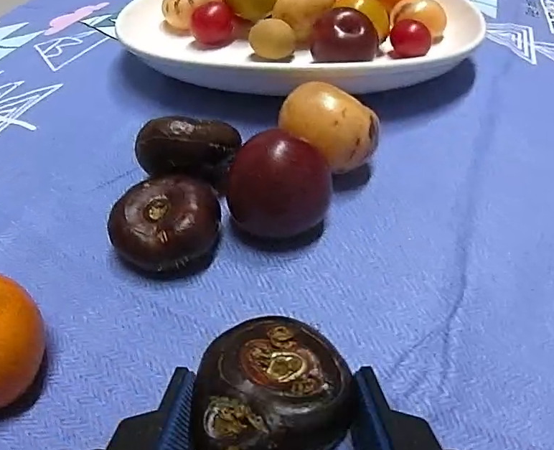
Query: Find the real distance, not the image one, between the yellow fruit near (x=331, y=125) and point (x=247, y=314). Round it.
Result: 3 inches
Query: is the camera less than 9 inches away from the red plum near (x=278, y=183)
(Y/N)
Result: Y
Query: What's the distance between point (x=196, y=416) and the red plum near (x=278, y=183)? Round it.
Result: 3 inches
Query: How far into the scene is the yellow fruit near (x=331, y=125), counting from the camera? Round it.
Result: 7 inches
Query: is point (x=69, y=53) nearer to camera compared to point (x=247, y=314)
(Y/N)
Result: N
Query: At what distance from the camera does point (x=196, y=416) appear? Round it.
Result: 4 inches
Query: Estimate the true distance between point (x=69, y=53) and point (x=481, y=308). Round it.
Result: 14 inches
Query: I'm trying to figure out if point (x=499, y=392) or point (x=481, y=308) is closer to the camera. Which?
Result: Point (x=499, y=392)
